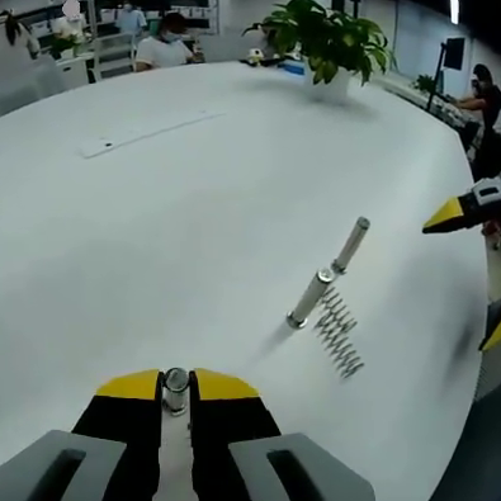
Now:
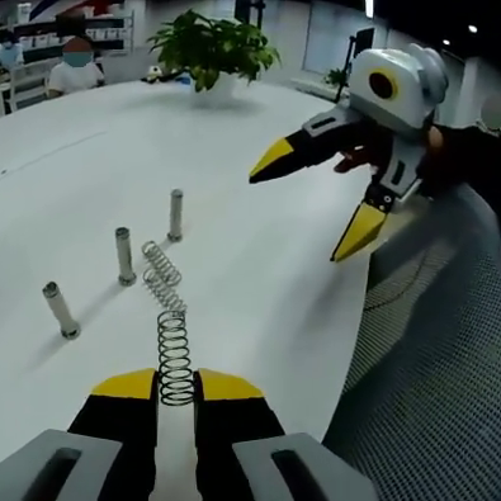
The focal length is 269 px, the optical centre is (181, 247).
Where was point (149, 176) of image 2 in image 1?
[292, 179]
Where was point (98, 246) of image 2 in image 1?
[253, 268]
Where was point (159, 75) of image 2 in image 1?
[261, 59]
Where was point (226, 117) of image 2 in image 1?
[344, 117]
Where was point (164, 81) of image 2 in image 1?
[266, 66]
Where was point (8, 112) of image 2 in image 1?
[92, 80]
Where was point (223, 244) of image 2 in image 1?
[384, 283]
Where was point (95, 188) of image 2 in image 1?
[233, 184]
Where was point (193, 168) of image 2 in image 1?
[335, 176]
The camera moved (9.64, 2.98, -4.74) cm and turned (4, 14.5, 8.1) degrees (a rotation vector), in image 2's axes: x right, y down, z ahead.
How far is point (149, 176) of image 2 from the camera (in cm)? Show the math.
Match in image 1: (292, 179)
Lens distortion: too large to triangulate
Depth by eye ≈ 39.8 cm
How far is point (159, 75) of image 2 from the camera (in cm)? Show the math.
Match in image 1: (261, 59)
Lens distortion: too large to triangulate
Depth by eye ≈ 116.0 cm
